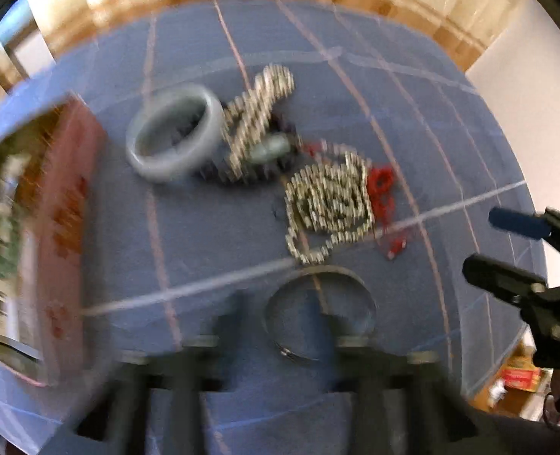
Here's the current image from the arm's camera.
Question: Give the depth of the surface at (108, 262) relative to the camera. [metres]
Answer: 0.119 m

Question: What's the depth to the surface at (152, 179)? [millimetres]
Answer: 137 mm

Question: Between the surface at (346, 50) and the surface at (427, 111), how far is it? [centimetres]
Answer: 11.6 cm

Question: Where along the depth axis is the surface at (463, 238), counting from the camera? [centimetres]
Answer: 16.1 cm

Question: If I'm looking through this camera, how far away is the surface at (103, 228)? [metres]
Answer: 0.124 m

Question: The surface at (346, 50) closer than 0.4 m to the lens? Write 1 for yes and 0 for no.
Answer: 1

